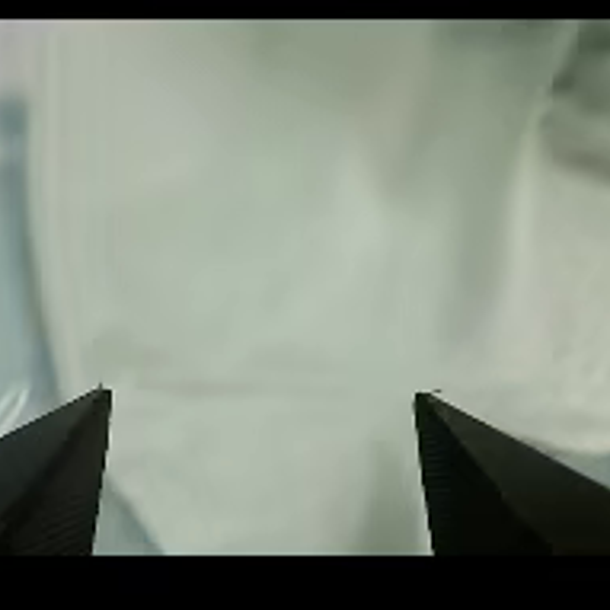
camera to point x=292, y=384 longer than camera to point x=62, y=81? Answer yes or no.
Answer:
yes
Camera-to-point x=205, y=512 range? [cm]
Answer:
~33.2 centimeters
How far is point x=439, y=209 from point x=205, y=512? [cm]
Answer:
~16.2 centimeters
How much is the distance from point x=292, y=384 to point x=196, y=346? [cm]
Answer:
~5.0 centimeters
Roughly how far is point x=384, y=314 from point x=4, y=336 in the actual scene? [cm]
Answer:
~15.0 centimeters
